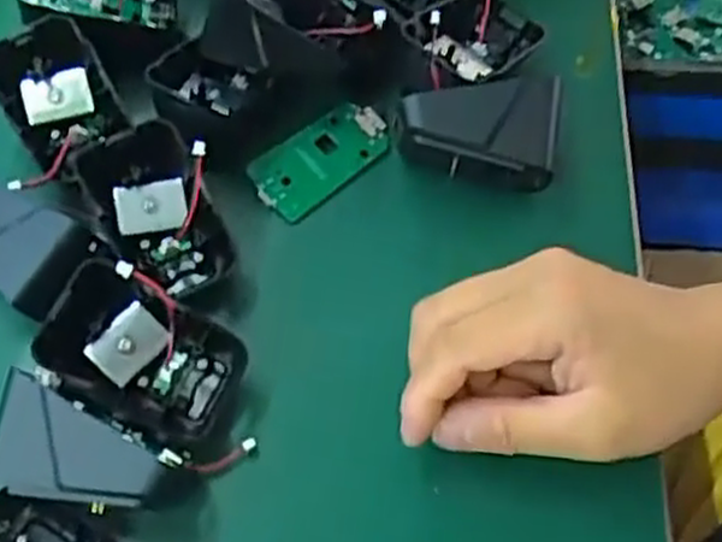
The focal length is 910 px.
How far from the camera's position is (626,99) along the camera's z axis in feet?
1.891

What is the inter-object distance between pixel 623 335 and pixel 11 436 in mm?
207

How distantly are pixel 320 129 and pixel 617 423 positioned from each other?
0.587ft

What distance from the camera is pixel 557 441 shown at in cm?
31.5

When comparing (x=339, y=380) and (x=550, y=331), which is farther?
(x=339, y=380)

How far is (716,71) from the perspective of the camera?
555 millimetres

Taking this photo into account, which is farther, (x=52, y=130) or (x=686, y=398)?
(x=52, y=130)

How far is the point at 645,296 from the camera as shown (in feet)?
1.045

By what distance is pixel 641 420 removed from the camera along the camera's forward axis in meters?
0.311

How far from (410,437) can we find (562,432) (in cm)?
5.1

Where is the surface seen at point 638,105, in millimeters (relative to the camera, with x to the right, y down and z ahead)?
(175, -105, 582)

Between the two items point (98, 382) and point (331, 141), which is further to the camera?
point (331, 141)

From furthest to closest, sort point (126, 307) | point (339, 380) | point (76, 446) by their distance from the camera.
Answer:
point (339, 380), point (126, 307), point (76, 446)

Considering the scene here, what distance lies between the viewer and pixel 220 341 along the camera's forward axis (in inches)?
13.32

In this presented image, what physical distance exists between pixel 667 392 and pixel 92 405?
0.647 feet

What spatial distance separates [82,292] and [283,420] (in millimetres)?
92

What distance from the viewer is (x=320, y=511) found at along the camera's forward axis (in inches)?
13.53

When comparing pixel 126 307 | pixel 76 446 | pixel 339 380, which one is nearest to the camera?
pixel 76 446

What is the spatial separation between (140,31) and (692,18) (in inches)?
17.43

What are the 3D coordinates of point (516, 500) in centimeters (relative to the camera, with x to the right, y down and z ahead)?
(5.9, 8.8, 35.4)

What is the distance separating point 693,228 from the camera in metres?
0.803

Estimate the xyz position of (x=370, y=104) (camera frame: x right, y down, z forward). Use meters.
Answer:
(0.004, -0.075, 0.407)

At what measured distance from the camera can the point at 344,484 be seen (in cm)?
35.0
